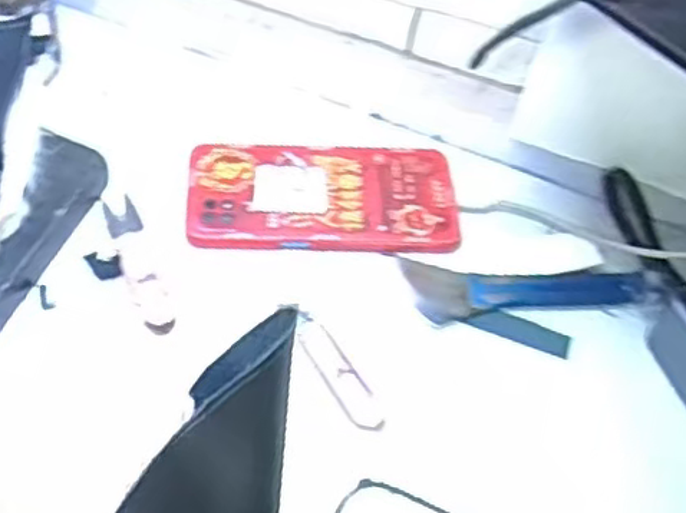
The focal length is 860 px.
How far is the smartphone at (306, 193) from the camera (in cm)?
51.3
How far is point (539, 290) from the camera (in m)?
0.479
